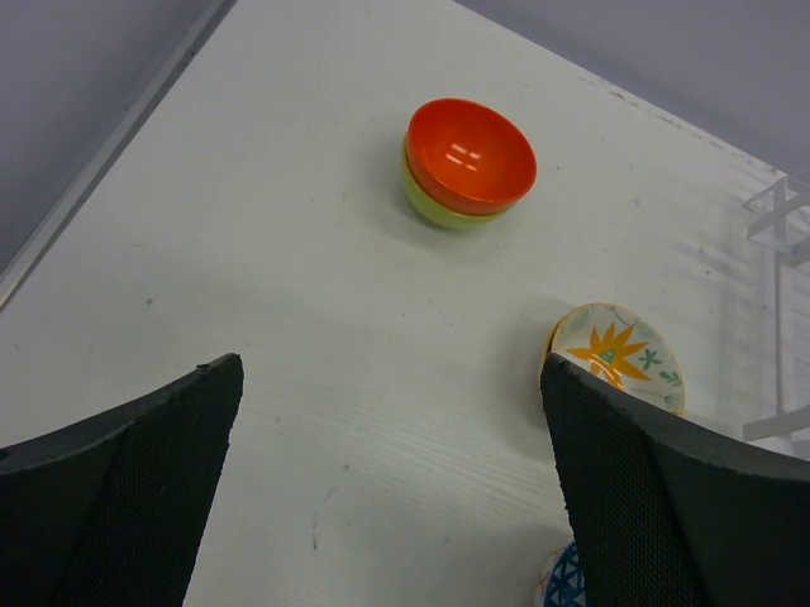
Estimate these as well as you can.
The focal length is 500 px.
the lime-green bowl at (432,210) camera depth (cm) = 41.2
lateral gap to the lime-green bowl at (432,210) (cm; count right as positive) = +2.6
